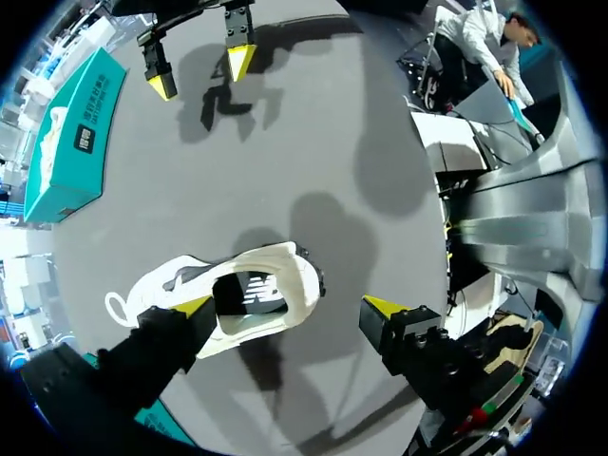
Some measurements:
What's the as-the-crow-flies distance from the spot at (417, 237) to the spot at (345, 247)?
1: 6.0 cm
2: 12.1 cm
2
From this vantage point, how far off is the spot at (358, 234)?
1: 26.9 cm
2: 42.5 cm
1
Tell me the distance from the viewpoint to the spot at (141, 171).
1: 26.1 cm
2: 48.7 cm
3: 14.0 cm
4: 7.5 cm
1
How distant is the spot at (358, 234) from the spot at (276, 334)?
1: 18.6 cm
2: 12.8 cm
1
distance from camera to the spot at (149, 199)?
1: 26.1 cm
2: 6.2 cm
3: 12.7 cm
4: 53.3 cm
1
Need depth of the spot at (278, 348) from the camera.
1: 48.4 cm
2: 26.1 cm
2
